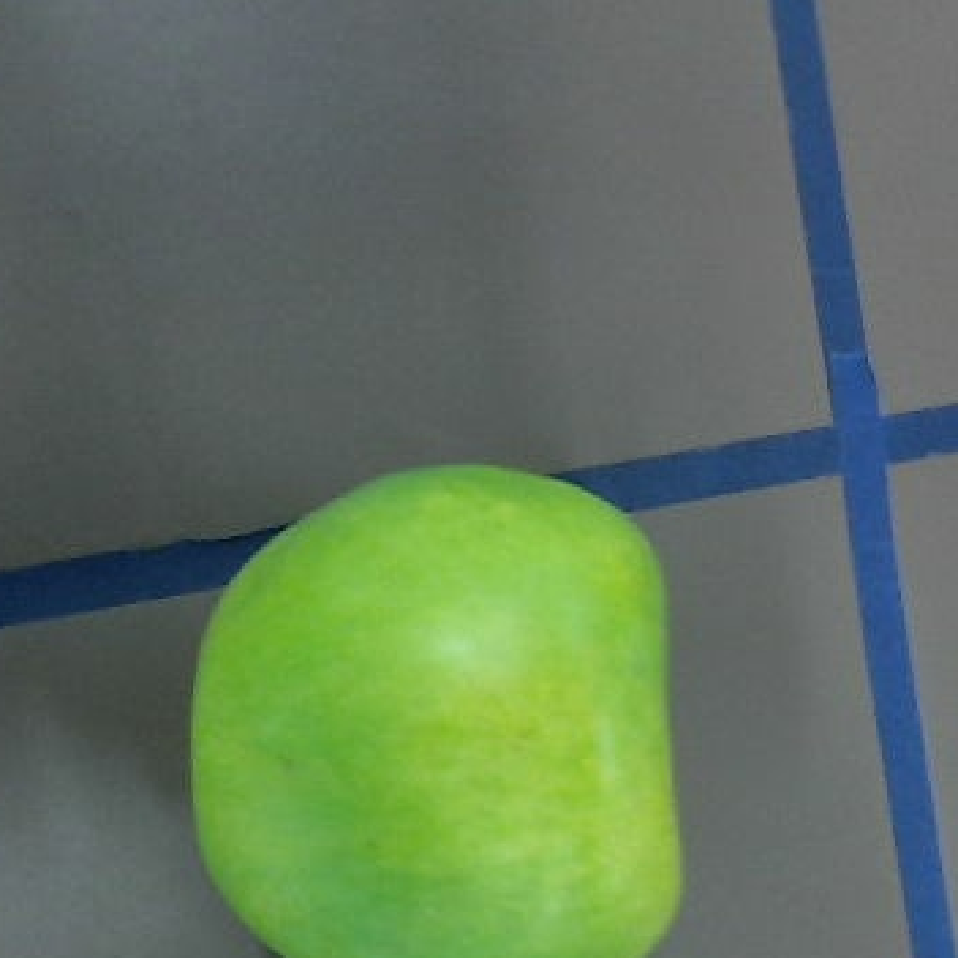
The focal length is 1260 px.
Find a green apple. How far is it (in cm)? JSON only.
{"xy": [436, 809], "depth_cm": 16.2}
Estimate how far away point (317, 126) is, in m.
0.23
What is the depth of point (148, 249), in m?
0.23
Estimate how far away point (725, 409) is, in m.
0.25
